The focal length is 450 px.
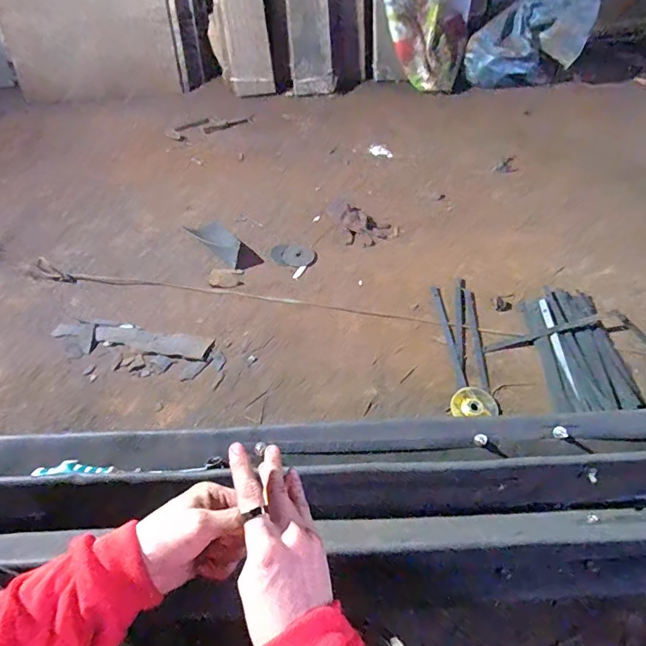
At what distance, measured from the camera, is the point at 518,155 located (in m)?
1.551

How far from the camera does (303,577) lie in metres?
0.320

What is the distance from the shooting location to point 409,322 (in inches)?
42.68

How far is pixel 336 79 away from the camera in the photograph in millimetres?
1853

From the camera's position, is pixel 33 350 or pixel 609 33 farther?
pixel 609 33

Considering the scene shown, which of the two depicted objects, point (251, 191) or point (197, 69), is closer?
point (251, 191)

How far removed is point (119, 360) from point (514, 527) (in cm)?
85.9

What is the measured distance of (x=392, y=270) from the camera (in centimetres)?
118.9

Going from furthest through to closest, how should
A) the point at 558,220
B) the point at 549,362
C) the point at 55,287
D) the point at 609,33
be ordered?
the point at 609,33, the point at 558,220, the point at 55,287, the point at 549,362

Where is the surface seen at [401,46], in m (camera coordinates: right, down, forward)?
(0.322, -1.133, 1.831)

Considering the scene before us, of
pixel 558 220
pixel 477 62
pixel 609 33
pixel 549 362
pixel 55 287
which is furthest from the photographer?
pixel 609 33

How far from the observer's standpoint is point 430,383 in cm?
97.4

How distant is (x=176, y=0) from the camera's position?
173.9 cm

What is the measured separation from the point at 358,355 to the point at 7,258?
102.9 centimetres

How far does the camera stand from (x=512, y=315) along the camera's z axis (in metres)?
1.086

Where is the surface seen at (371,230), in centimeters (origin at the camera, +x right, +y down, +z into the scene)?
(13.9, -26.5, 128.0)

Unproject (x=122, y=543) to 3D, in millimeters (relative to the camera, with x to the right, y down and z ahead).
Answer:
(-156, 172, 348)

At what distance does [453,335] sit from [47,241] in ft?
3.749

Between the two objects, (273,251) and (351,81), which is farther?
(351,81)

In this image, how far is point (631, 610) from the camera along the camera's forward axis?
0.695 metres

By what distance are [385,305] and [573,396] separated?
0.457 m

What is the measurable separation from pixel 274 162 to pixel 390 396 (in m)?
0.973

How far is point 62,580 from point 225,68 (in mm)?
1929
